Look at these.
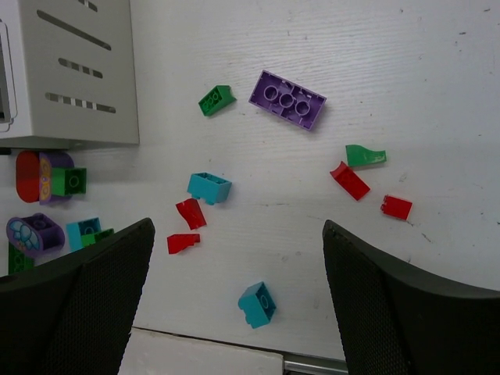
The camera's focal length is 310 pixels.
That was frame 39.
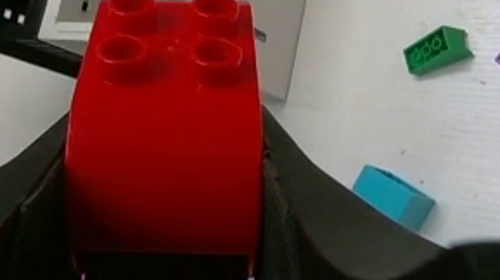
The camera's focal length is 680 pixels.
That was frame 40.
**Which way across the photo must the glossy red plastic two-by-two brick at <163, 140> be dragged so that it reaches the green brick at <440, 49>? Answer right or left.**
right

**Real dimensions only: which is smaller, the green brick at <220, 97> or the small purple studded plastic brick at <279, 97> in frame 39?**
the green brick

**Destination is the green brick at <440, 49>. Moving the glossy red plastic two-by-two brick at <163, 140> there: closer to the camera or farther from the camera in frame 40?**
farther

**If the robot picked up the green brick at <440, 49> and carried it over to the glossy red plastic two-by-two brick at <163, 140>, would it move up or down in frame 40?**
down

